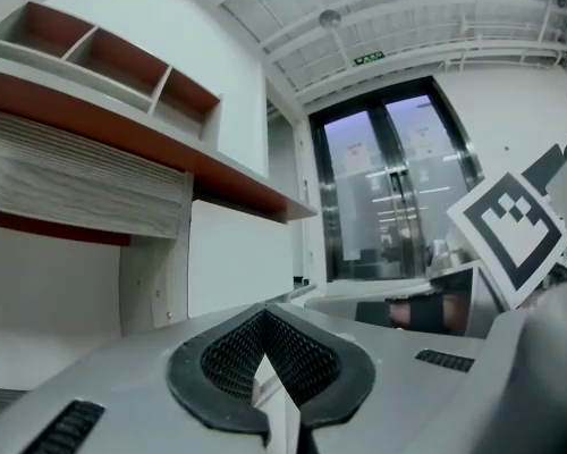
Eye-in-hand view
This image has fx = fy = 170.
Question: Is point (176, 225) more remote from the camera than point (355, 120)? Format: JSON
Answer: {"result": false}

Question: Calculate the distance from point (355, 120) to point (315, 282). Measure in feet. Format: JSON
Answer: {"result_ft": 7}

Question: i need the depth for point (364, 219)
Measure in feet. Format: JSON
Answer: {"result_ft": 6}

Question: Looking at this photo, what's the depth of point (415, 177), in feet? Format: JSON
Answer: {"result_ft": 5}

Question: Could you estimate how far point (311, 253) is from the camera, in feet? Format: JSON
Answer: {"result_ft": 6}

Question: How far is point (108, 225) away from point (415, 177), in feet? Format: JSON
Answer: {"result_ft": 8}

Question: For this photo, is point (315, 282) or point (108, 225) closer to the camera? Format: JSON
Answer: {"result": "point (108, 225)"}

